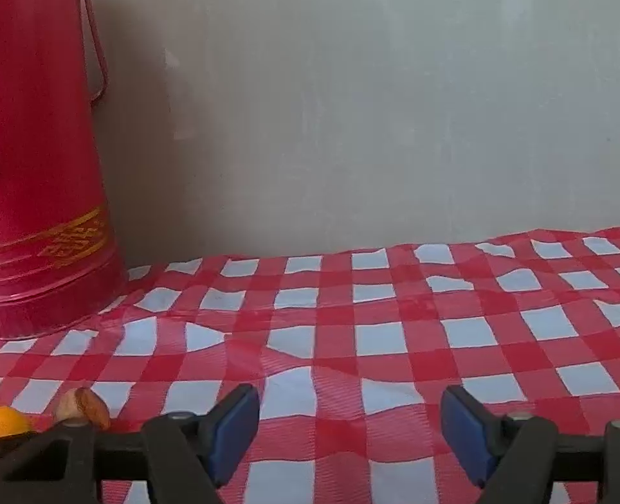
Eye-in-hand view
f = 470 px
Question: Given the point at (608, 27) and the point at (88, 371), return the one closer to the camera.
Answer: It looks like the point at (88, 371) is nearer.

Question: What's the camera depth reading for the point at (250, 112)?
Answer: It's about 16.3 in away.

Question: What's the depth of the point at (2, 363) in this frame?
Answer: The camera is 11.7 in from the point at (2, 363).

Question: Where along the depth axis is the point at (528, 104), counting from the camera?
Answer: It's roughly 15.5 in from the lens.

